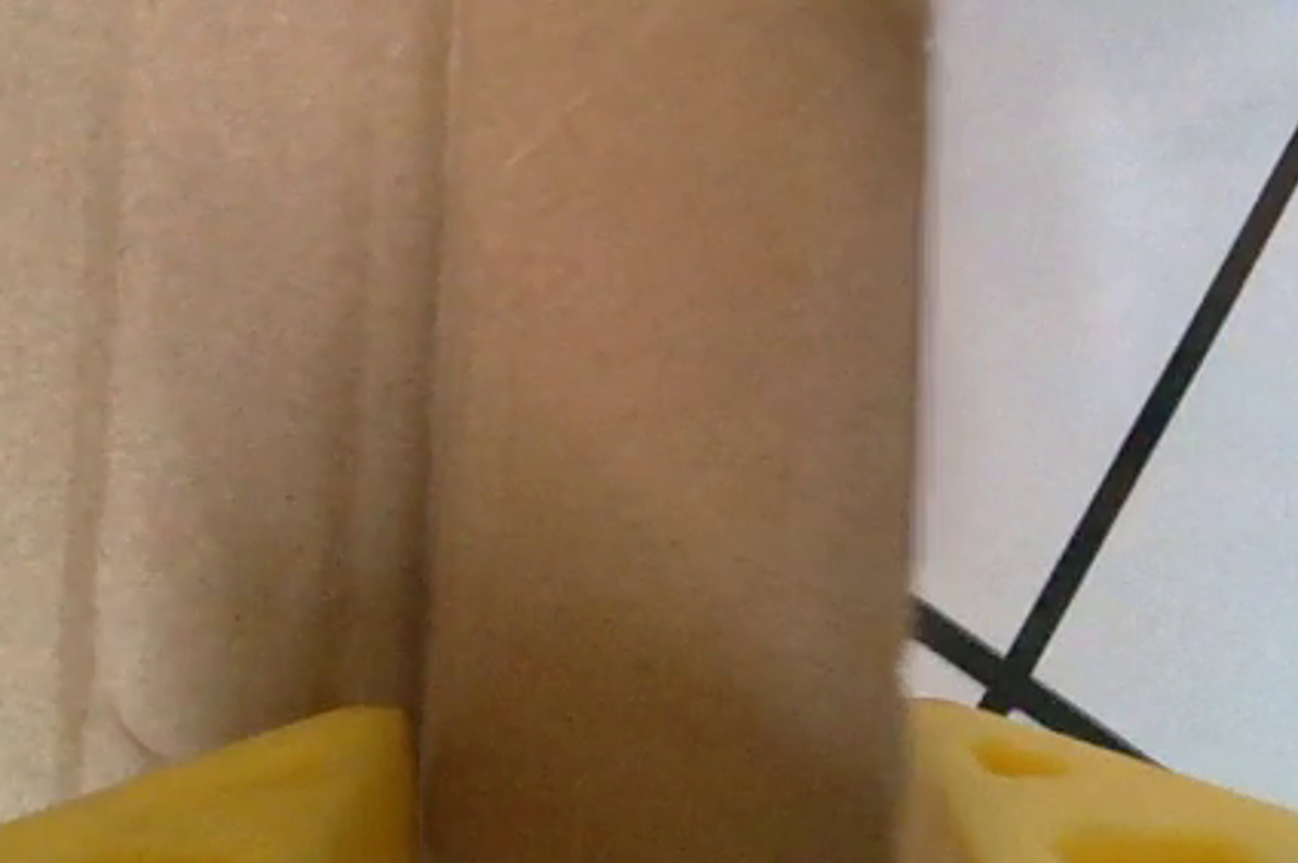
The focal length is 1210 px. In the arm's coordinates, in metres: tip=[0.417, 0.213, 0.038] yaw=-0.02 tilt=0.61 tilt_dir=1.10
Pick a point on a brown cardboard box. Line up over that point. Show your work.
Brown cardboard box: at (280, 62)
Spot straight below the gripper: (641, 768)
Offset right in the picture ≈ -0.027 m
Offset up in the picture ≈ 0.059 m
Picture right, in the arm's axes = (cos(yaw), sin(yaw)) = (cos(-0.02), sin(-0.02)) = (1.000, -0.020)
Picture up, in the arm's axes = (-sin(yaw), cos(yaw)) = (0.020, 1.000)
Move = offset right · picture right + offset up · picture up = -0.027 · (1.000, -0.020) + 0.059 · (0.020, 1.000) = (-0.026, 0.060) m
Target = tip + move = (0.417, 0.213) + (-0.026, 0.060) = (0.391, 0.273) m
Length of the move = √((-0.026)² + 0.060²) = 0.065 m
Lined up to begin with (within 0.02 m)? 0.065 ≥ 0.02, so no
